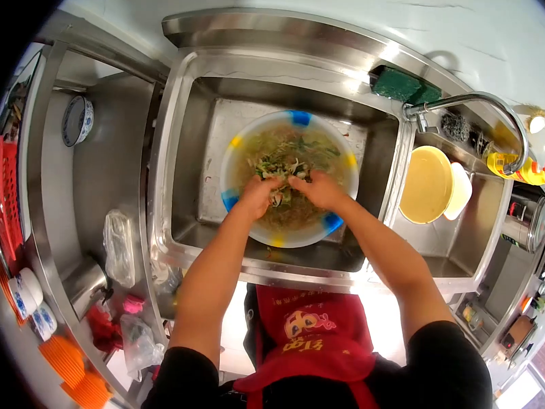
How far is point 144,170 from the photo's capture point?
0.598 metres

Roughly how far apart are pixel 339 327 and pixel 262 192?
39.5 cm

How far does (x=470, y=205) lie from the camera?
22.84 inches

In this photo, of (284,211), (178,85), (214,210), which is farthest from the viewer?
(214,210)

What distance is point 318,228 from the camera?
23.35 inches

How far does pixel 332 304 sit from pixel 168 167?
57.1 cm

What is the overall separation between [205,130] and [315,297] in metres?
0.602

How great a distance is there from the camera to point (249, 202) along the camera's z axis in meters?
0.435

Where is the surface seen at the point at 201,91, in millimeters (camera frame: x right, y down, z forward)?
(-192, -292, 467)

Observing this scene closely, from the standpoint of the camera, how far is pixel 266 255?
54.0cm

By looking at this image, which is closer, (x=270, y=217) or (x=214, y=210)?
(x=270, y=217)

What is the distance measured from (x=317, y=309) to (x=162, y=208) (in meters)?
0.488

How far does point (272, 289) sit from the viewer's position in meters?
0.603

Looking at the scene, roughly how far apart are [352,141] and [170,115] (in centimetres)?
52.2

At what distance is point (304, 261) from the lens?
60.6cm

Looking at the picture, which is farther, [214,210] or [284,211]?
[214,210]

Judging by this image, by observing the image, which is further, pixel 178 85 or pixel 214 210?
pixel 214 210

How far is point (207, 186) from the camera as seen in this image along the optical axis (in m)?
0.654

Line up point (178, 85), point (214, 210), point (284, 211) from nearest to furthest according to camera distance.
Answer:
point (178, 85) → point (284, 211) → point (214, 210)

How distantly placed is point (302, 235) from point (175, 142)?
42.1cm

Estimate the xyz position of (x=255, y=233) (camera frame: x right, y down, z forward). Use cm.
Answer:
(-4.7, 8.1, 58.3)

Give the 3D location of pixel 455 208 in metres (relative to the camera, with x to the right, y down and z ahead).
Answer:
(0.696, 0.003, 0.578)

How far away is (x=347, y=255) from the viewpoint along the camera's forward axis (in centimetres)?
58.5
